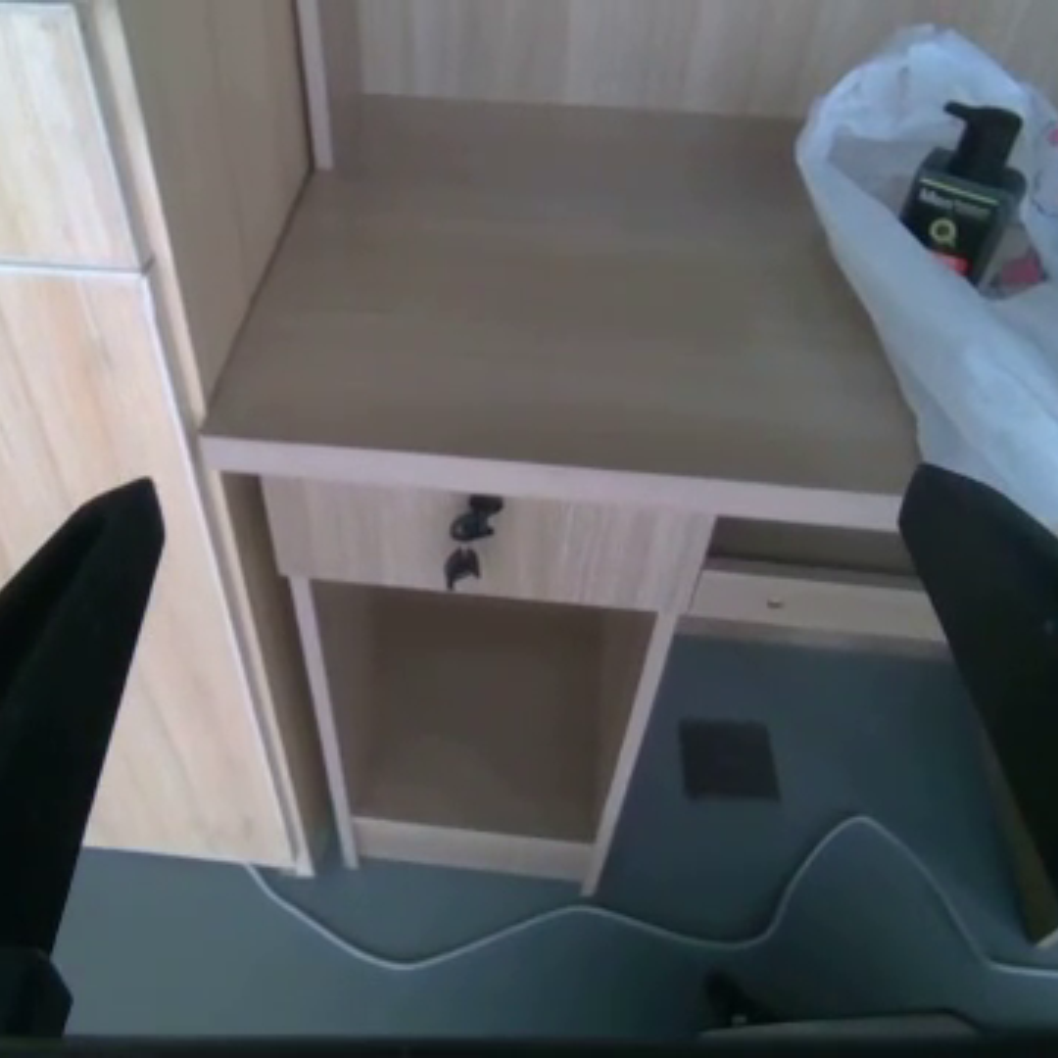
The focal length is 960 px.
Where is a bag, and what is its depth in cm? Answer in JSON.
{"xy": [1047, 371], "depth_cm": 47.0}
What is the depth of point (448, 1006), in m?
0.95
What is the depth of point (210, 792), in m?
0.85
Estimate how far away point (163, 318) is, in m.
0.49
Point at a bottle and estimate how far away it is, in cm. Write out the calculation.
Position in the image: (971, 189)
Endpoints: (920, 165), (1014, 207)
Apparent size = √((1014 - 920)² + (207 - 165)²) = 103 px
Real size ≈ 5.9 cm
Depth = focal length × real size / apparent size = 960 × 5.9 / 103 = 55.0 cm
